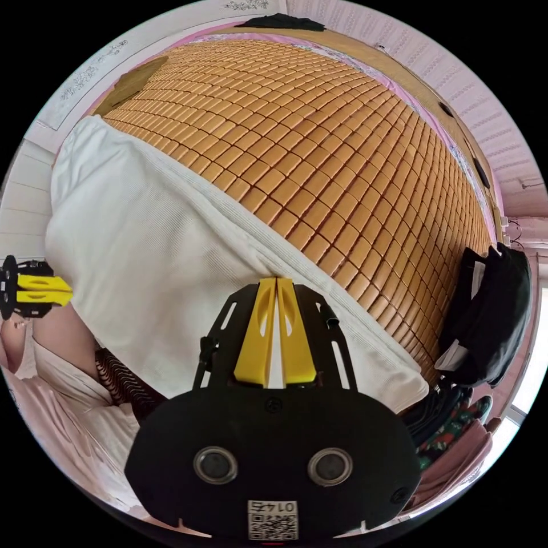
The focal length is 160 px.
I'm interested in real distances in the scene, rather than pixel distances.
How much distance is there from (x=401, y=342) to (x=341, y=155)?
1.000 feet

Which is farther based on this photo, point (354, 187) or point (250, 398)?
point (354, 187)

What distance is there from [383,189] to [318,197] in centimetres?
11.2

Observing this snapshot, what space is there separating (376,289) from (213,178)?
0.258 meters

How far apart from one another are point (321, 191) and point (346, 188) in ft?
0.126

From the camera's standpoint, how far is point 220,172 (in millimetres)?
172

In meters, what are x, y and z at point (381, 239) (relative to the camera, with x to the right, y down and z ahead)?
(0.150, -0.055, 0.186)

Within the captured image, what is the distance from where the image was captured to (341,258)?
18.5 centimetres

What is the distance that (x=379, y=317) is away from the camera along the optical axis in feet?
0.628

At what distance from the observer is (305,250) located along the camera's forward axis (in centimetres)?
18.2

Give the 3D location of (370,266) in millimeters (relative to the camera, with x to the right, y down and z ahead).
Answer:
(128, -17, 187)

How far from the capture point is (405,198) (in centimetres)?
18.5

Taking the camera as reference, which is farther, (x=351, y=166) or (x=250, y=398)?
(x=351, y=166)

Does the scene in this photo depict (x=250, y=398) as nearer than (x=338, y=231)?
Yes

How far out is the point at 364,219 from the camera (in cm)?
18.4

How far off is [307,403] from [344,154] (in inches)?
11.02

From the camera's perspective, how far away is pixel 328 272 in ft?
0.600

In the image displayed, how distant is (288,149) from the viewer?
0.580 ft

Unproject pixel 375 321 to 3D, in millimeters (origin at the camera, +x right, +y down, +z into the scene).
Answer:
(137, 56, 183)

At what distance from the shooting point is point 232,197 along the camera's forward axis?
0.176 metres

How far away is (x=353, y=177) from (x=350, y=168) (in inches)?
0.62
